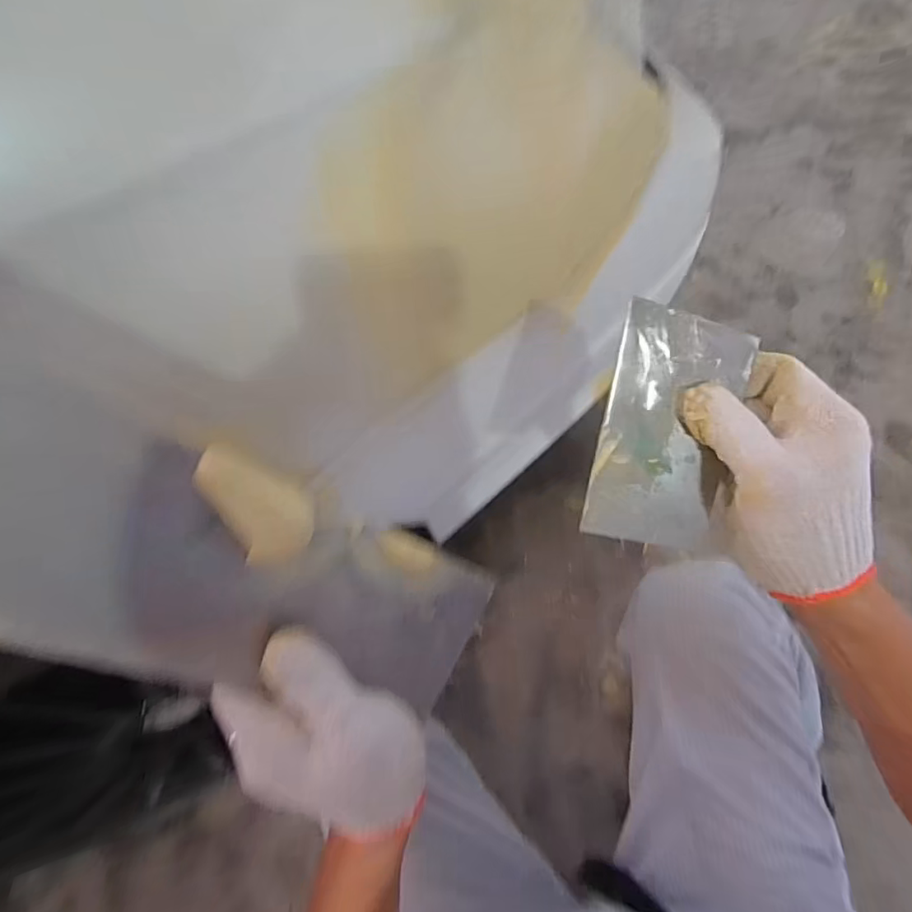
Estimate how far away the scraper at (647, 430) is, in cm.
31.2
